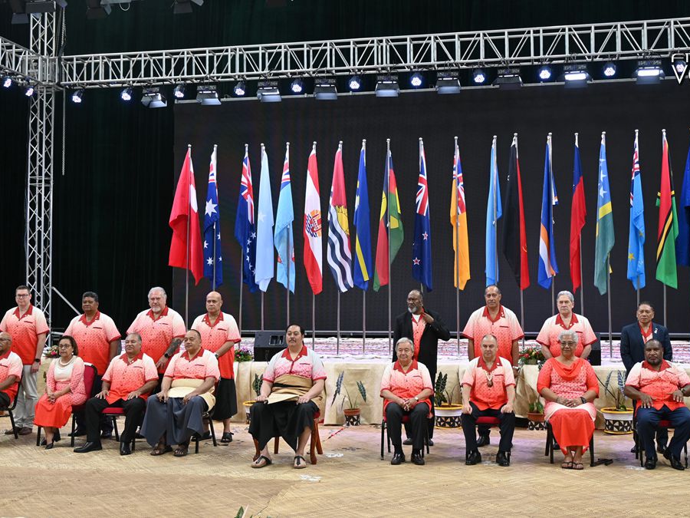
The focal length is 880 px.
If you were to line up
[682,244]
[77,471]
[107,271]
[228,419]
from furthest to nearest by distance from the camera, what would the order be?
[107,271] → [682,244] → [228,419] → [77,471]

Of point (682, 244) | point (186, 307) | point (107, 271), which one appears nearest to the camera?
point (682, 244)

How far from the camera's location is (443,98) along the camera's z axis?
48.8 feet

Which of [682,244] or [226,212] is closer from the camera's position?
[682,244]

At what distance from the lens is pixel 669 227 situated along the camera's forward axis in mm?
10963

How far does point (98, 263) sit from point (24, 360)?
7.73 metres

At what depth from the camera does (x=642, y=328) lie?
8555mm

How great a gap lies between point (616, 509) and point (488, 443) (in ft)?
8.56

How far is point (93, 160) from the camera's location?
56.5 ft

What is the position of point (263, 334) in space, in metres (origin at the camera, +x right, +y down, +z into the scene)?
(-0.98, 0.90, 10.55)

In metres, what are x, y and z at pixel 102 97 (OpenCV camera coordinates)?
(-4.73, -3.14, 17.18)

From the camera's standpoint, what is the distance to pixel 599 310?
14135 mm

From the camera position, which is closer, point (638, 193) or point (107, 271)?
point (638, 193)

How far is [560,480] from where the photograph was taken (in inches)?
281

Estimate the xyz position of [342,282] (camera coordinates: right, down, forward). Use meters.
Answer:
(-0.04, 0.32, 11.89)

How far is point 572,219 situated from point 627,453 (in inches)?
163

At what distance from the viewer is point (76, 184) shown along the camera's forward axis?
56.8 feet

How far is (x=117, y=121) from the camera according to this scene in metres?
17.1

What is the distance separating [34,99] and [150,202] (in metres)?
2.82

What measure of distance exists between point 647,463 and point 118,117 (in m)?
12.7

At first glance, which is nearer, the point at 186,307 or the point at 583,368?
the point at 583,368

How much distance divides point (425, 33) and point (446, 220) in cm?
337

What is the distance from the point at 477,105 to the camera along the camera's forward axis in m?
14.7
